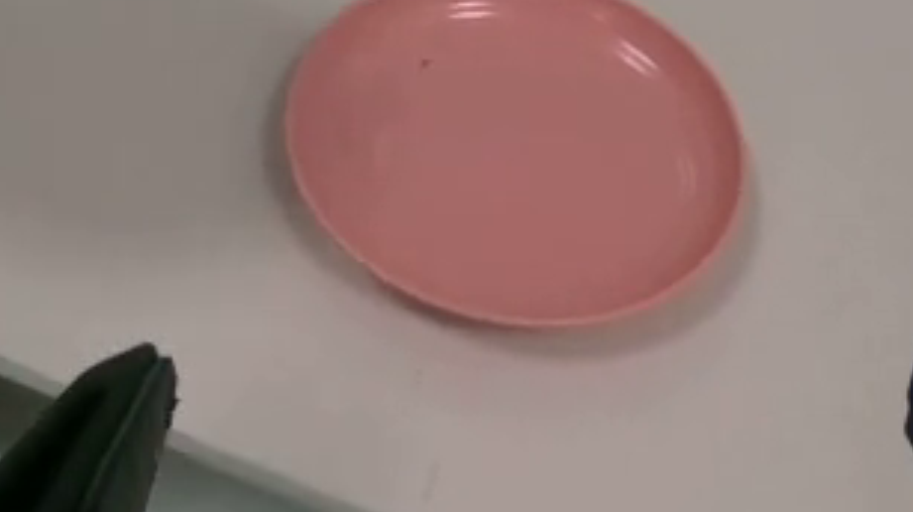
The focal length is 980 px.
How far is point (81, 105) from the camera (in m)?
0.354
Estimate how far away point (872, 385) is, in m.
0.333
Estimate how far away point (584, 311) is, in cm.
33.1
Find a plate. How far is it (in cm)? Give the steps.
Location: (513, 141)
Endpoints: (286, 148), (744, 148)
Span in pixels = 744 - 286 = 458 px
Physical span ≈ 16.6 cm
Distance from the camera = focal length * physical span / span in pixels = 980 * 16.6 / 458 = 35.5 cm
